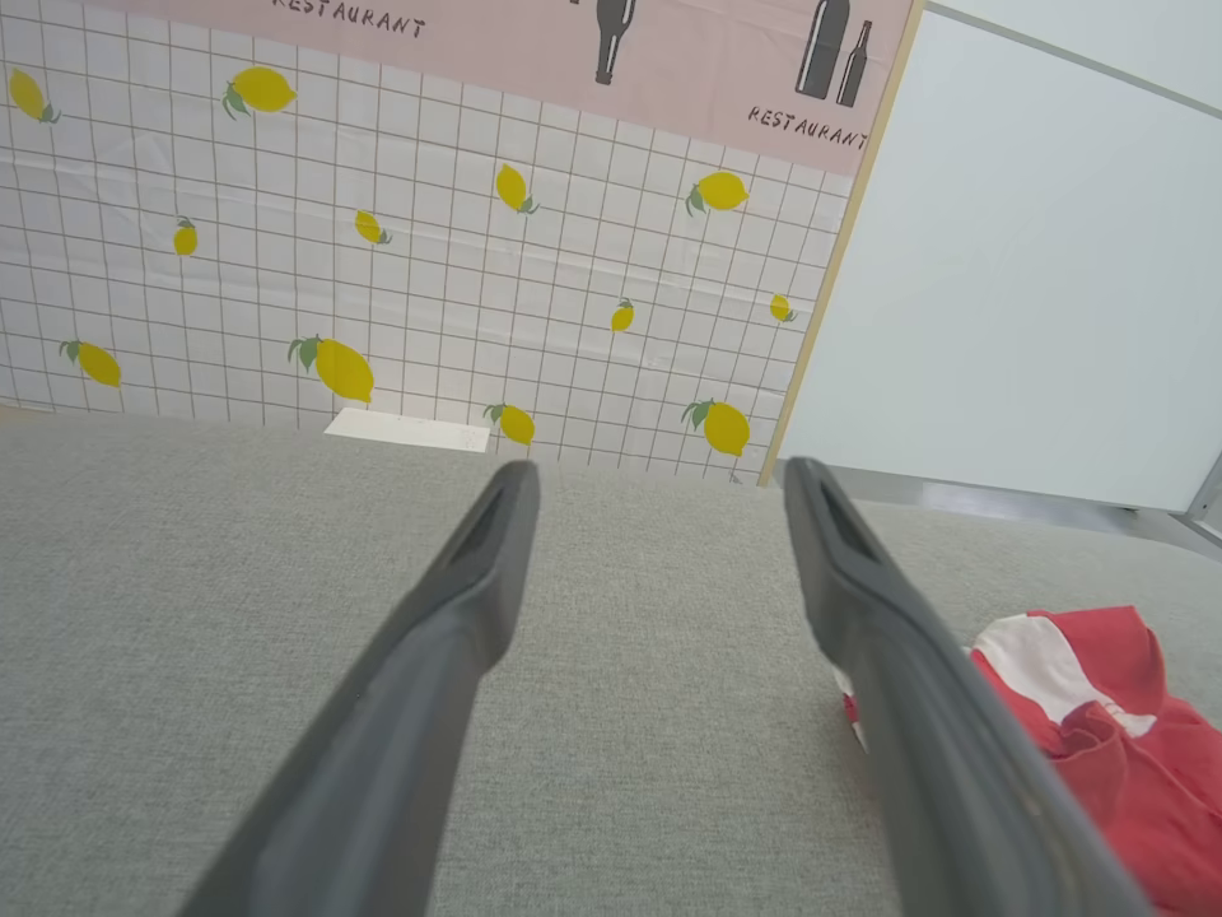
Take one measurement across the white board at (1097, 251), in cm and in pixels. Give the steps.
Physical size ≈ 74.7 cm
Endpoints: (1015, 488), (1151, 95)
Size in the image = √((1151 - 1015)² + (488 - 95)²) = 416 px
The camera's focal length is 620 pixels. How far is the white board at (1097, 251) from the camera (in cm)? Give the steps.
Distance from the camera = focal length · physical size / size in the image = 620 · 74.7 / 416 = 111.3 cm
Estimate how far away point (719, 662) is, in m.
0.299
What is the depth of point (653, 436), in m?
0.994
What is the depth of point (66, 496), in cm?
32.3
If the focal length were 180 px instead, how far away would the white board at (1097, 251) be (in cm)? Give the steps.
Distance from the camera = focal length · physical size / size in the image = 180 · 74.7 / 416 = 32.3 cm
